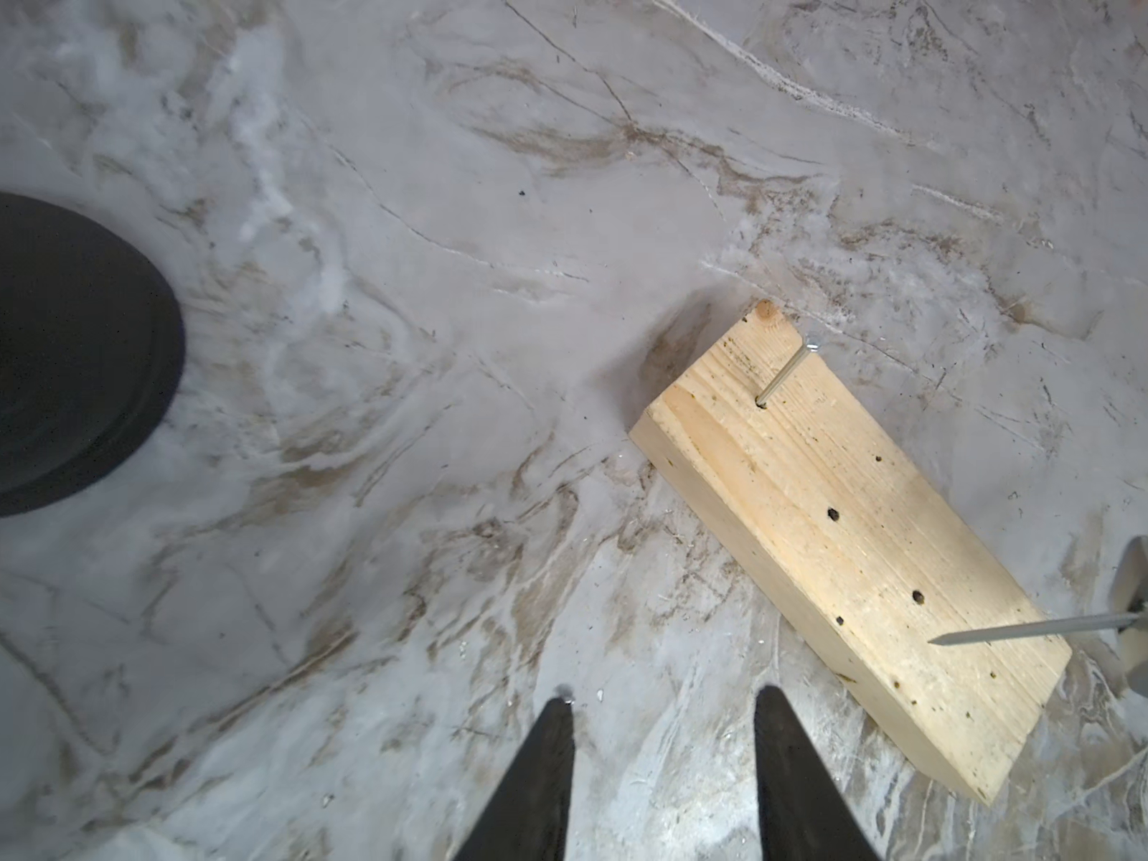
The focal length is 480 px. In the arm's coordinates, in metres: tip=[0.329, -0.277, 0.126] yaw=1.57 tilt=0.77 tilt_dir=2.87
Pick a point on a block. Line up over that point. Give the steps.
Block: pixel (861, 567)
Where the gripper would land: (579, 652)
Gap right in the image ≈ 0.108 m
Gap up in the image ≈ 0.031 m
Image right, in the arm's axes = (cos(yaw), sin(yaw)) = (cos(1.57), sin(1.57)) = (0.001, 1.000)
Image up, in the arm's axes = (-sin(yaw), cos(yaw)) = (-1.000, 0.001)
Move = gap right * image right + gap up * image up = 0.108 * (0.001, 1.000) + 0.031 * (-1.000, 0.001) = (-0.031, 0.108) m
Goal = tip + move = (0.329, -0.277) + (-0.031, 0.108) = (0.298, -0.169) m
Length of the move = sqrt((-0.031)^2 + 0.108^2) = 0.112 m
Lined up before the move (within 0.02 m)? 0.112 >= 0.02, so no
